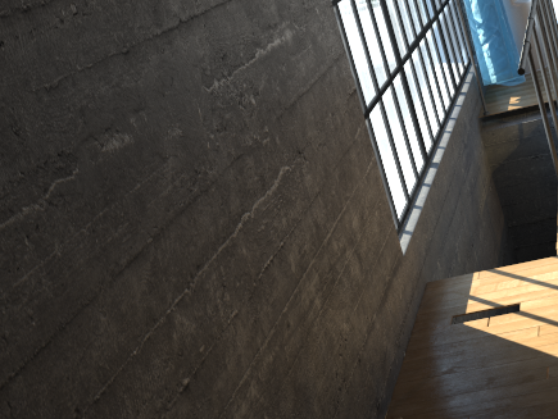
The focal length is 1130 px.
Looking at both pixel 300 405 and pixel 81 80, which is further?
pixel 300 405

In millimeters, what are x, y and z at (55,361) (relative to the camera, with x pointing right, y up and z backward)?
(-330, -226, -1758)

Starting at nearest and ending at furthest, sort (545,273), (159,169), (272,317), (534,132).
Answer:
(159,169)
(272,317)
(545,273)
(534,132)

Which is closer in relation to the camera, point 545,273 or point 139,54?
point 139,54

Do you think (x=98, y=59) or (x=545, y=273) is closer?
(x=98, y=59)

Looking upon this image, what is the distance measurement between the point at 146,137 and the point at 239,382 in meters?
0.56

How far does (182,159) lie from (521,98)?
16.6 feet

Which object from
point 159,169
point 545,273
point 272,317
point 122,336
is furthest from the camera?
point 545,273

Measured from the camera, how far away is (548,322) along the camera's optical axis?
3.70 m

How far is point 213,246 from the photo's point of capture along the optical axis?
7.98 ft

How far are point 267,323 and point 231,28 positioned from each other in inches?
29.3

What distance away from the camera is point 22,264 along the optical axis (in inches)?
68.0

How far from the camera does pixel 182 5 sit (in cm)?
255

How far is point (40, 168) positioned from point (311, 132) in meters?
1.57

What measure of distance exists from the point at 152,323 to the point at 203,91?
2.20ft

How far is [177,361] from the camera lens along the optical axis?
2154 mm

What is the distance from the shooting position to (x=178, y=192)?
2319 millimetres

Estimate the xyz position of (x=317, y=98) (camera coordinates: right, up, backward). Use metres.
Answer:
(0.12, 0.34, -3.46)

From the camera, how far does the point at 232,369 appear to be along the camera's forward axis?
7.86 ft

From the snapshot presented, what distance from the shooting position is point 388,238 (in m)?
3.95

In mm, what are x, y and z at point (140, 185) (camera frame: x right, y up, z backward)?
(-256, 47, -2158)

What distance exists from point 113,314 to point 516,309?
5.07m

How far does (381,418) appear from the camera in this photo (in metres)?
3.39
